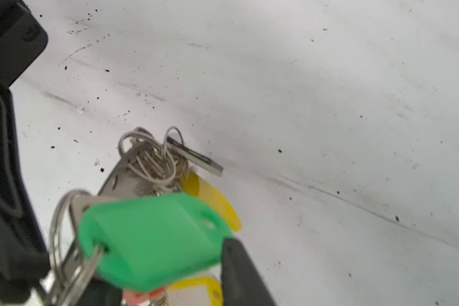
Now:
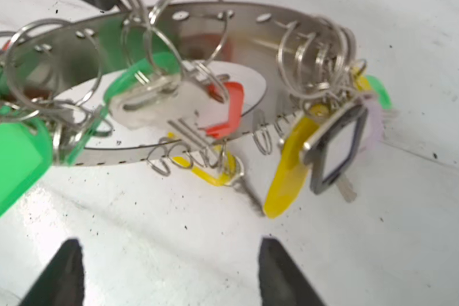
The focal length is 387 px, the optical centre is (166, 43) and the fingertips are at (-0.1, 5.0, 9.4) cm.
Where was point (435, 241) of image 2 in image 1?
[396, 297]
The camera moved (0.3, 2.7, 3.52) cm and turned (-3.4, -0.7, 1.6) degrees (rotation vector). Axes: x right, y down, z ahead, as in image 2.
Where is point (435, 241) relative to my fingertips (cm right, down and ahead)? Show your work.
Match in image 1: (396, 297)
Lens distortion: small
Corrected for the turn = (396, 297) rotated by (3.4, 0.7, -1.6) degrees = (401, 261)
Parallax in x = 401 - 435 = -34 px
Pixels from centre = 401 - 166 = 235 px
Depth = (focal length * move right - pixels from centre * move ahead) / parallax = (387 * 0.3 - 235 * 3.52) / (-34) = (116.1 - 827.2) / (-34) = -711.1 / (-34) = 20.9 cm
Right of the camera: about 14.6 cm
Down from the camera: about 10.1 cm
Offset = (right, down, depth) - fingertips = (14.6, 10.1, 20.9) - (-0.1, 5.0, 9.4) = (14.7, 5.1, 11.5) cm
Would closing now pinch that exact spot? no
